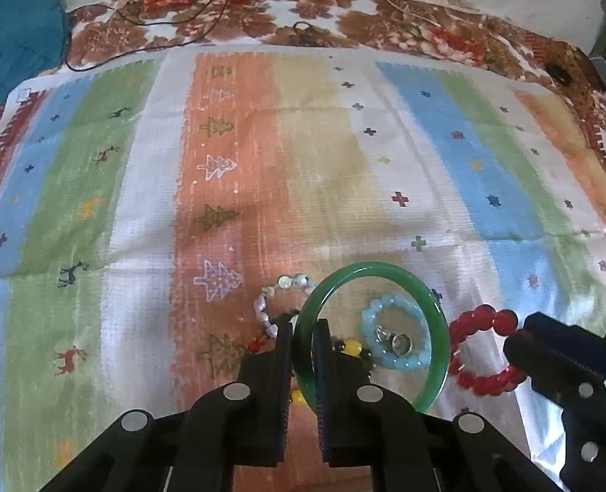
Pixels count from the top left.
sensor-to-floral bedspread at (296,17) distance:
22.6 inches.
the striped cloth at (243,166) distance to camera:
13.6 inches.
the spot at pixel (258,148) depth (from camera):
14.3 inches.
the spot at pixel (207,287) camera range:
10.7 inches.
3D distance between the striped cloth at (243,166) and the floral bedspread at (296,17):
18.2 inches.
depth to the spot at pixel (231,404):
2.9 inches.
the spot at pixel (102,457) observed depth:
2.0 inches.
